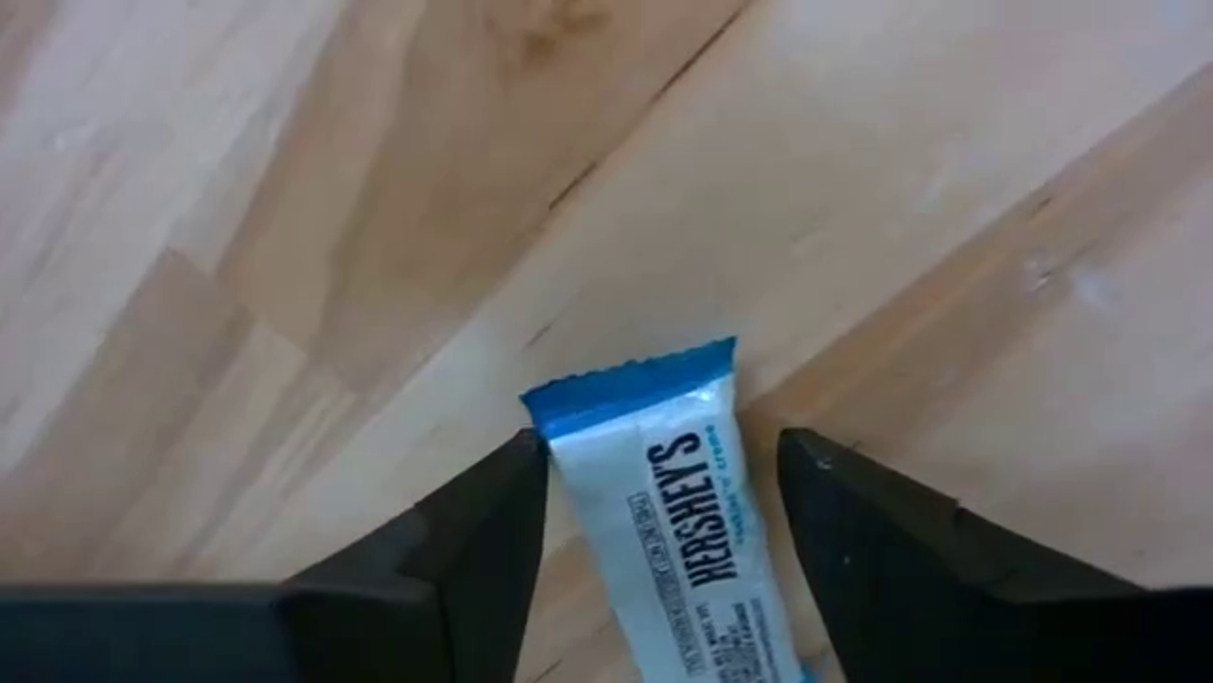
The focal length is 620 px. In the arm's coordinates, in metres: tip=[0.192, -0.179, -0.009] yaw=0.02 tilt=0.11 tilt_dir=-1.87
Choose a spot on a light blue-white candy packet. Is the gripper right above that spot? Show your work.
Light blue-white candy packet: pixel (668, 541)
Spot straight below the gripper: (668, 454)
Error right in the picture ≈ 0.000 m
Error up in the picture ≈ -0.008 m
Picture right, in the arm's axes = (cos(yaw), sin(yaw)) = (cos(0.02), sin(0.02)) = (1.000, 0.020)
Picture up, in the arm's axes = (-sin(yaw), cos(yaw)) = (-0.020, 1.000)
Move = error right * picture right + error up * picture up = 0.000 * (1.000, 0.020) + (-0.008) * (-0.020, 1.000) = (0.000, -0.008) m
Target = tip + move = (0.192, -0.179) + (0.000, -0.008) = (0.192, -0.187) m
Distance to move = sqrt(0.000^2 + (-0.008)^2) = 0.008 m
Lined up (within 0.02 m)? 0.008 < 0.02, so yes
